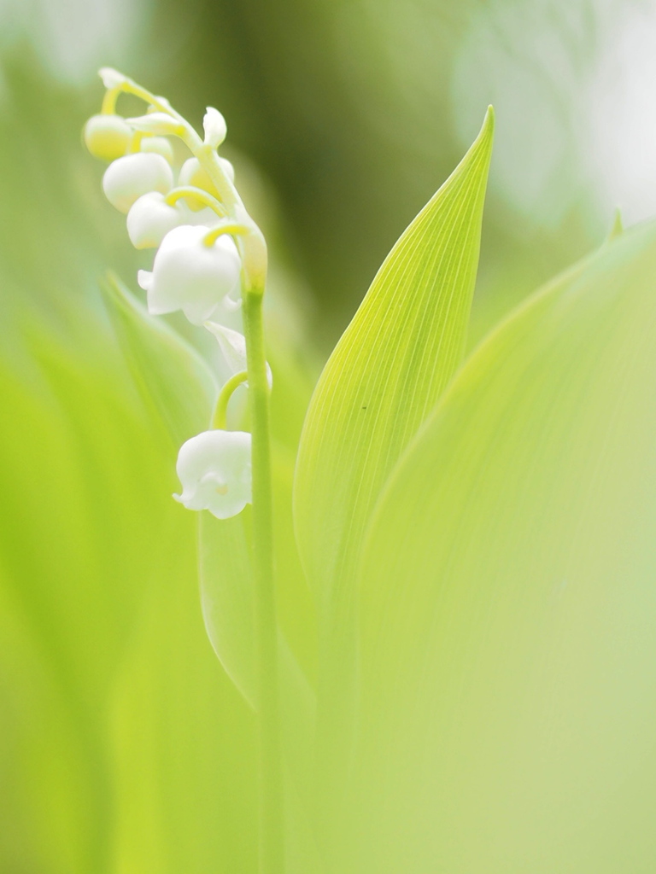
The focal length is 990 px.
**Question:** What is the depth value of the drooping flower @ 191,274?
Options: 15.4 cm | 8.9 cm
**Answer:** 8.9 cm

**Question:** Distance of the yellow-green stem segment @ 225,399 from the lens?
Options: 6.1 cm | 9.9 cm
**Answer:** 9.9 cm

